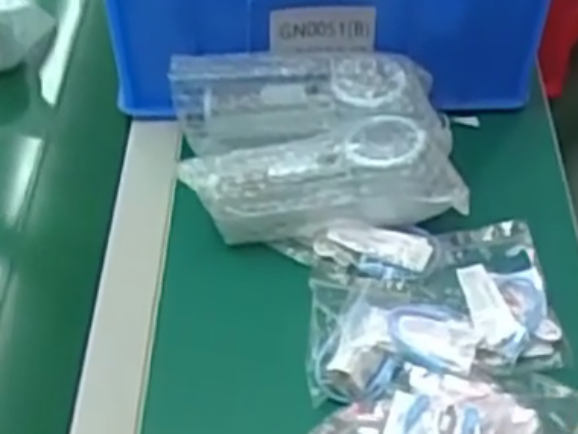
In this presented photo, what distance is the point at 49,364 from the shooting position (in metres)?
1.136

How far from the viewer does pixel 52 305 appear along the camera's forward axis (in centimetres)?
108.6

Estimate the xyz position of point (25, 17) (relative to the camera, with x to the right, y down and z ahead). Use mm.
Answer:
(-213, -161, 813)

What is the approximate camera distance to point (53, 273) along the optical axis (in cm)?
105.8

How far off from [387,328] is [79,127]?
1.312 ft

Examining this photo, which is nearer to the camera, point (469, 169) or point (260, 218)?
point (260, 218)

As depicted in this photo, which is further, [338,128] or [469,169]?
[469,169]

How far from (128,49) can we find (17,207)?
0.301m

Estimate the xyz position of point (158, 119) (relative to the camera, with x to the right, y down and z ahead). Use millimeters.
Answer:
(-103, -77, 792)

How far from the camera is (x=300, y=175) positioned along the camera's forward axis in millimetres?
670

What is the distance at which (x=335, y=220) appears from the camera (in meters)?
0.684

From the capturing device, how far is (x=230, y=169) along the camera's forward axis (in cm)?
67.3

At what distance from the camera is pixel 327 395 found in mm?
610

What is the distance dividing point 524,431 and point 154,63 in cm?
38.3

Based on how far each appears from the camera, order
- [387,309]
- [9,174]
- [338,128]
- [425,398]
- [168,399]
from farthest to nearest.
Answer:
[9,174] → [168,399] → [338,128] → [387,309] → [425,398]

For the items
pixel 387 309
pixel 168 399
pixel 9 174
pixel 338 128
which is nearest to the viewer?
pixel 387 309

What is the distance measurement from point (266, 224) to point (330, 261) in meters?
0.051

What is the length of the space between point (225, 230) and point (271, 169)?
5.6 centimetres

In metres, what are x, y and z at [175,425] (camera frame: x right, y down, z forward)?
(-0.092, 0.169, 0.800)

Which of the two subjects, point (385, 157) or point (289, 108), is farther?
point (289, 108)

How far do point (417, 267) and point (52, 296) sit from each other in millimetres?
528

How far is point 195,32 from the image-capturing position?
2.383 feet

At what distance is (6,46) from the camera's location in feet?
2.710
